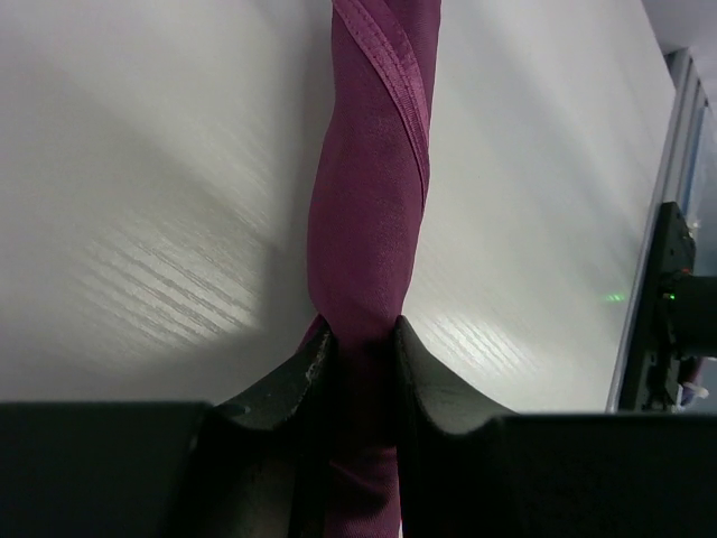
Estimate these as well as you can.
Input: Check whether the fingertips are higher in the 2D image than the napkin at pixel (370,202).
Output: No.
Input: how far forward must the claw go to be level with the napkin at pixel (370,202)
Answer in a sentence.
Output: The remaining forward travel before the fingers are even with the napkin at pixel (370,202) is 2 cm.
